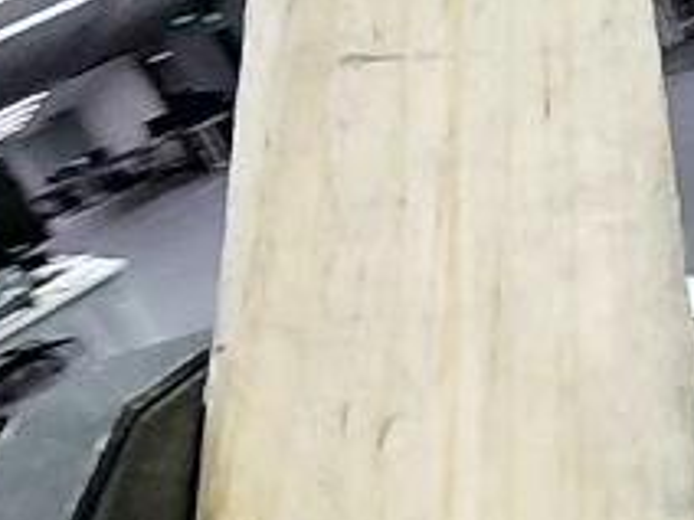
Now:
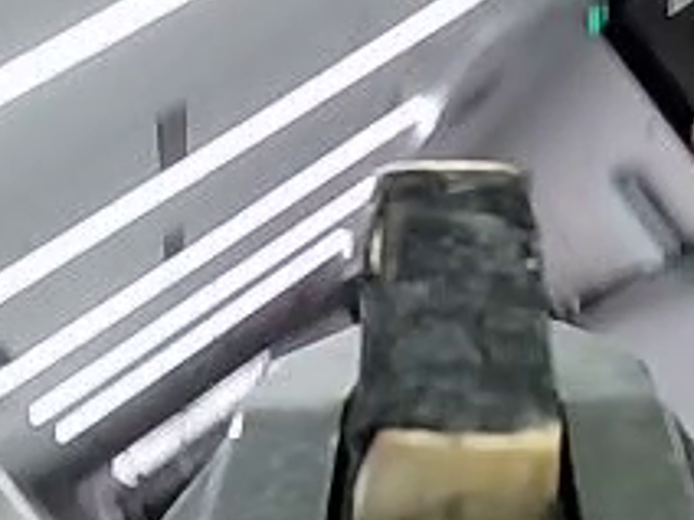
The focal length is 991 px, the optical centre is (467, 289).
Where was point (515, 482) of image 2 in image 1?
moved
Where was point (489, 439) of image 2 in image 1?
moved
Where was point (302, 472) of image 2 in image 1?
on the gripper
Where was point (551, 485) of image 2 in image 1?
on the gripper
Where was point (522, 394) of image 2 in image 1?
on the gripper
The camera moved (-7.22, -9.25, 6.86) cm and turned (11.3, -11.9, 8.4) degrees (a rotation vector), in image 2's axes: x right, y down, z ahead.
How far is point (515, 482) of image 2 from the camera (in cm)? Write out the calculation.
In image 1: it moved, so can't triangulate
Estimated depth ≈ 6.7 cm
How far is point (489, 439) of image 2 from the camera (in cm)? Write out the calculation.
In image 1: it moved, so can't triangulate
Estimated depth ≈ 6.6 cm
